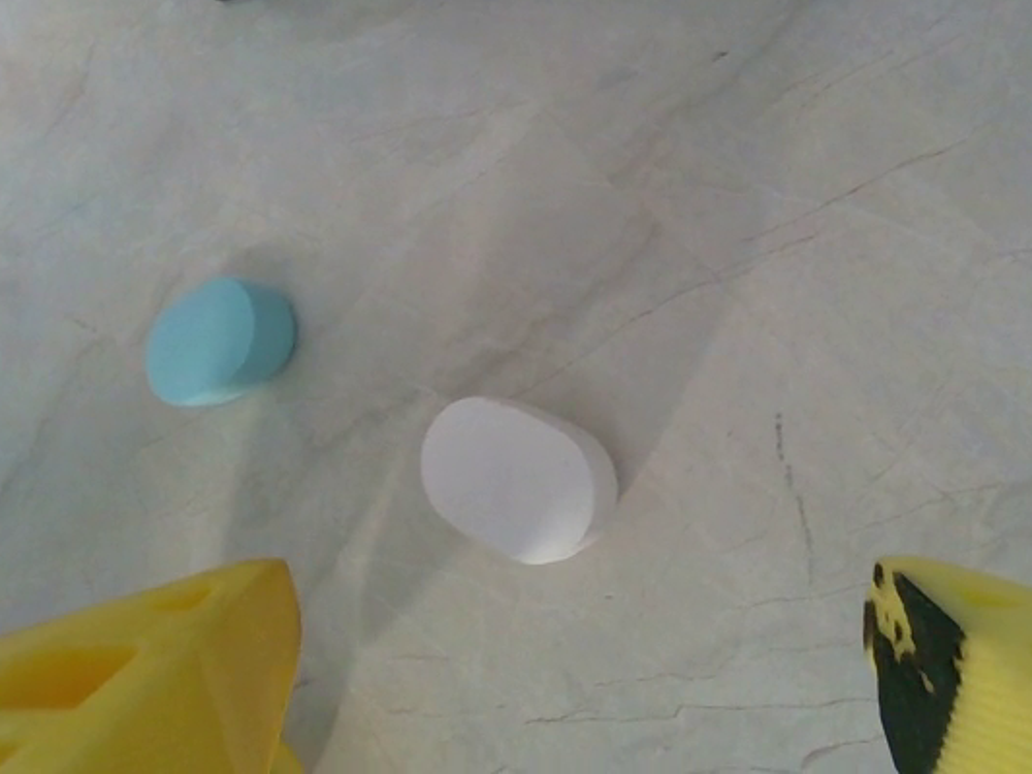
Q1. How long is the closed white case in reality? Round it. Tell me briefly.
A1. Estimated 6 centimeters.

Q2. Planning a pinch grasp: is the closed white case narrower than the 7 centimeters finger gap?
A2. Yep.

